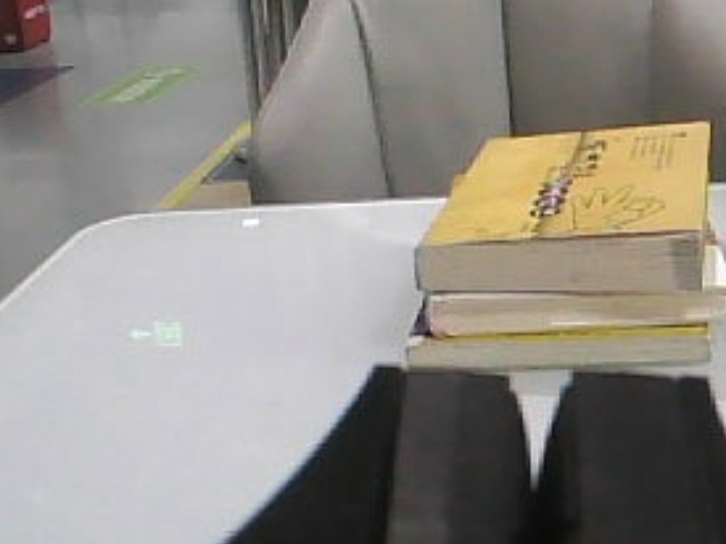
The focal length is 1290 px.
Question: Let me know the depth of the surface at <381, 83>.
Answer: 114.3 cm

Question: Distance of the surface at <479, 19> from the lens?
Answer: 116.8 cm

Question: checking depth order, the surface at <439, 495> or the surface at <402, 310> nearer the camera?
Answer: the surface at <439, 495>

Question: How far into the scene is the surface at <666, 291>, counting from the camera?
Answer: 61.9 cm

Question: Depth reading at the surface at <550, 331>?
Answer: 63.9 cm

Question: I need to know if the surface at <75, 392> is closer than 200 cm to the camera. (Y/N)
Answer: Y

